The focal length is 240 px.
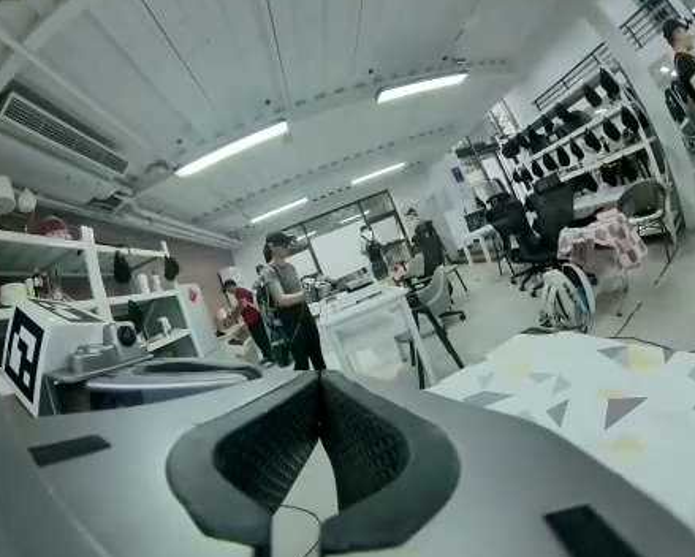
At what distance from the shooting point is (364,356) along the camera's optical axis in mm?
2765

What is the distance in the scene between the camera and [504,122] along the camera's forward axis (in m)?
6.550

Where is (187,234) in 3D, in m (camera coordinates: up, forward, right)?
(0.691, 3.437, -2.655)

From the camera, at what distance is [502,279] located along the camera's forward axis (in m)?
3.250

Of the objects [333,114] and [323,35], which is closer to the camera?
[323,35]

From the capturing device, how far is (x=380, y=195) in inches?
189.44

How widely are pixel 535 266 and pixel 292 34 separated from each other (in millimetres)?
3598

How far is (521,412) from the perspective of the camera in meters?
0.443

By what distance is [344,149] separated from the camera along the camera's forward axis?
383.5cm

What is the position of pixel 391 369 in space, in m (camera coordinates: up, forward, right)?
(-0.868, 2.250, 0.429)

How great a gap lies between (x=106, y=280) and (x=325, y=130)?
10.793ft

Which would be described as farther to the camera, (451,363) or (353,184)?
(353,184)

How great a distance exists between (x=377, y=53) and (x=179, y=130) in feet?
7.214

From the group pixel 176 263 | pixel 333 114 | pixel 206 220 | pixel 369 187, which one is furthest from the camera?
pixel 369 187

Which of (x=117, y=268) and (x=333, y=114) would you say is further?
(x=333, y=114)

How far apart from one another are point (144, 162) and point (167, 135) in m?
0.496

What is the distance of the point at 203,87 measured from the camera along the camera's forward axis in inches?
57.72

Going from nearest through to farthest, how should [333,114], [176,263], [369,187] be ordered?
[176,263] → [333,114] → [369,187]

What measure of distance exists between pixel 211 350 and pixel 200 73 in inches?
113.27

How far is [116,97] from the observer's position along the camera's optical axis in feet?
3.454

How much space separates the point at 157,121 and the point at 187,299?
190.6 cm

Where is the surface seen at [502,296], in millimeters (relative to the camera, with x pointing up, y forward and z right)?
(-246, 2702, 1875)

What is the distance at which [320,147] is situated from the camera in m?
3.459
